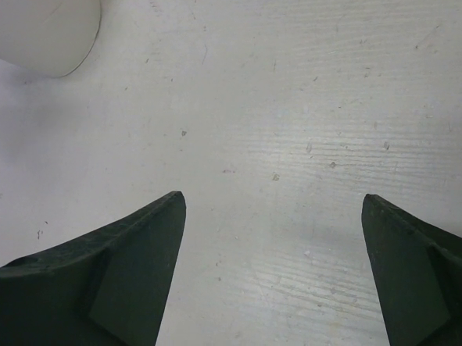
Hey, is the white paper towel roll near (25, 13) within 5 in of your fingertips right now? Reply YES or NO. NO
